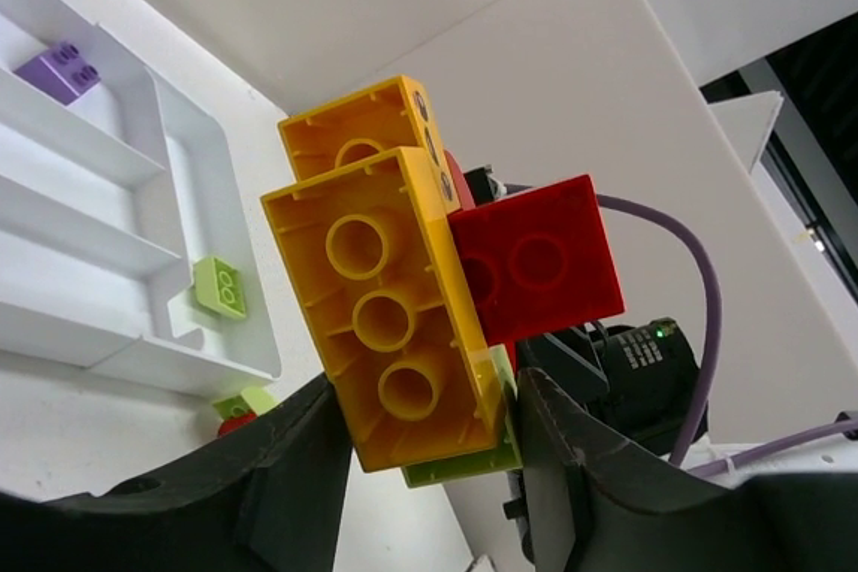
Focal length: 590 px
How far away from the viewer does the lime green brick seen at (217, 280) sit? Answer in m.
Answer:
Somewhere near 0.450 m.
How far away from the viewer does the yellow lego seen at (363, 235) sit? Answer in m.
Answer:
Somewhere near 0.126 m.
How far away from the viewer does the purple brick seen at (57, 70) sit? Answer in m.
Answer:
Somewhere near 0.383 m.
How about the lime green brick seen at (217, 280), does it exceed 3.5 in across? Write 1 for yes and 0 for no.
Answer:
0
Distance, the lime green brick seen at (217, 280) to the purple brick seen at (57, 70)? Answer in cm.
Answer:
My estimate is 17.0 cm.
